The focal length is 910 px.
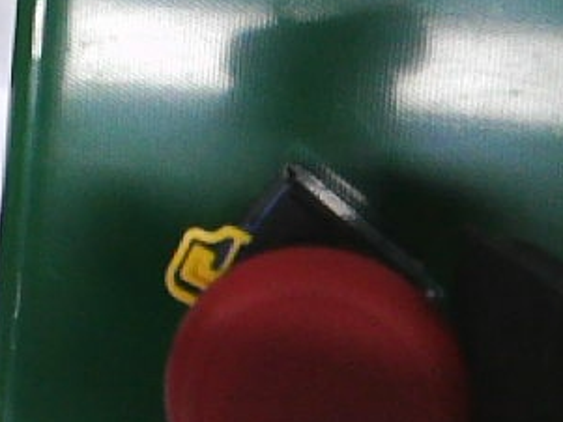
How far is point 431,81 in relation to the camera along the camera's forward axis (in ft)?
0.614

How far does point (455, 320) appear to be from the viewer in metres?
0.126

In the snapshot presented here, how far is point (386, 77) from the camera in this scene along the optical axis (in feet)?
0.615

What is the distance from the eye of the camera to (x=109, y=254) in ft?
0.649

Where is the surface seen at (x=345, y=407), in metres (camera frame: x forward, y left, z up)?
(0.118, -0.007, -0.024)

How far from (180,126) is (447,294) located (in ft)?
0.205

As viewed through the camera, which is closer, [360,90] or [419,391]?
[419,391]

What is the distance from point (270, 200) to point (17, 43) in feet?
0.216

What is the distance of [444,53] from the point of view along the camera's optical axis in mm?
186

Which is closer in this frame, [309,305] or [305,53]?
[309,305]

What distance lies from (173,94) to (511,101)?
2.66 inches

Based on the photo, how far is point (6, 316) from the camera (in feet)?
0.664

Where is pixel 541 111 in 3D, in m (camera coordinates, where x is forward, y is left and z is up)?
(0.187, -0.050, 0.020)

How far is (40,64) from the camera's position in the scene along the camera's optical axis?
19.3 cm

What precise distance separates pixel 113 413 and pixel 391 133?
0.085 meters

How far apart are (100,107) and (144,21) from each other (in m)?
0.021

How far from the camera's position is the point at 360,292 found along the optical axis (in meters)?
0.118

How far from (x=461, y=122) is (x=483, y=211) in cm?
1.8

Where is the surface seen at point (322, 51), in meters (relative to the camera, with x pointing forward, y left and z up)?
(0.187, -0.009, 0.032)

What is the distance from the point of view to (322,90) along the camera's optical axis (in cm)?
18.9
